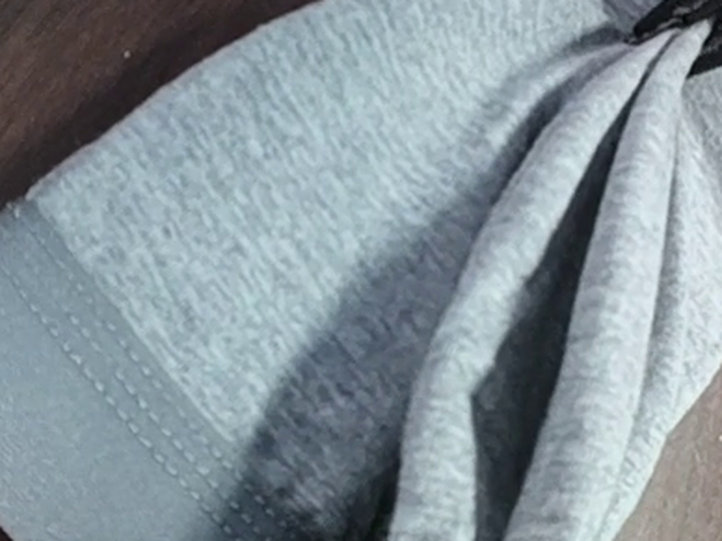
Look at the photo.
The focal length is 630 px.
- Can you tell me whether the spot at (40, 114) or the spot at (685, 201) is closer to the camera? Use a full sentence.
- Of the spot at (40, 114) and the spot at (685, 201), nearest the camera position is the spot at (40, 114).
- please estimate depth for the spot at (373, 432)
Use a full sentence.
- In camera coordinates, the spot at (373, 432) has a depth of 94 mm.
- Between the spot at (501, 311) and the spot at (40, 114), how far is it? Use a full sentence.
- Taking depth into account, the spot at (40, 114) and the spot at (501, 311) are 84 mm apart.
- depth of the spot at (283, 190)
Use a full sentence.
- The picture puts the spot at (283, 190) at a depth of 97 mm.
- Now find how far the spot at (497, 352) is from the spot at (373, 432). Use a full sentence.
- The straight-line distance between the spot at (373, 432) and the spot at (497, 352) is 23 mm.
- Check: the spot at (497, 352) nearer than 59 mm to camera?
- No
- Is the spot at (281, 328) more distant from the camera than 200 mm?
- No
